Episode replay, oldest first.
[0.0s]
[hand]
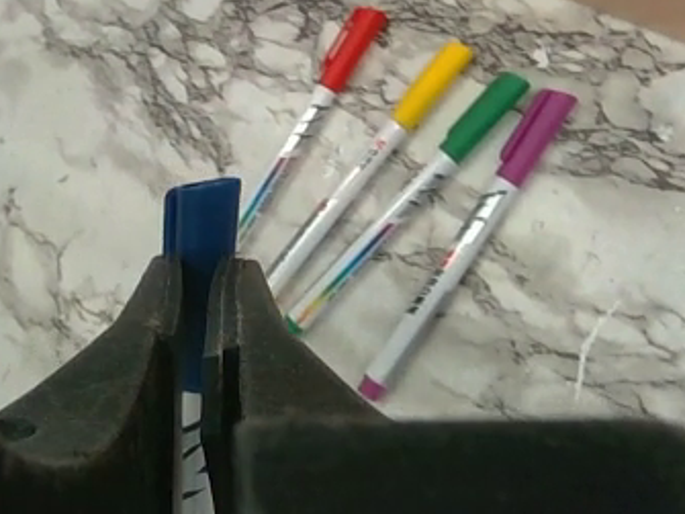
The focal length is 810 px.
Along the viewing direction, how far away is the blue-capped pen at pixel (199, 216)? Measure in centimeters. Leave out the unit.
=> 13.6
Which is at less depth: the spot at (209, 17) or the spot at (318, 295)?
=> spot at (318, 295)
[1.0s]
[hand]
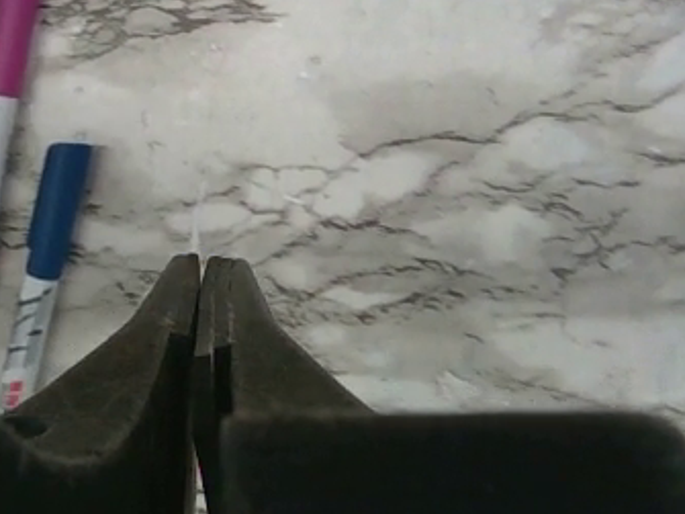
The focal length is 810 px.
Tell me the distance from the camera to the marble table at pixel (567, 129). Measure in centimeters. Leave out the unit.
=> 22.2
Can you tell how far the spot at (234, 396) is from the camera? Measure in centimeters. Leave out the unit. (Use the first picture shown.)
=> 8.5
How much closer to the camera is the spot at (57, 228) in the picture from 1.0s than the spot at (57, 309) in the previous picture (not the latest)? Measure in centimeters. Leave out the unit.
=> 16.5
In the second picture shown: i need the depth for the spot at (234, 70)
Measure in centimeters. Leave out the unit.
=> 22.5
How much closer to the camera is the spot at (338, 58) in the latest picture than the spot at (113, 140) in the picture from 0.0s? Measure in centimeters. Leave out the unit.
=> 17.7
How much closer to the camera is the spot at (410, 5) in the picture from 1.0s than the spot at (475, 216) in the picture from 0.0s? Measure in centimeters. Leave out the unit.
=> 10.2
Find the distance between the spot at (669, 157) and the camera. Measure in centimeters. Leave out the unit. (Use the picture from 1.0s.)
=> 22.2
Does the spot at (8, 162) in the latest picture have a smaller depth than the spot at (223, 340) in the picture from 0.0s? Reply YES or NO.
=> NO.
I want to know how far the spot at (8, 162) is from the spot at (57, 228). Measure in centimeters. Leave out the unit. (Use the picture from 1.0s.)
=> 2.8
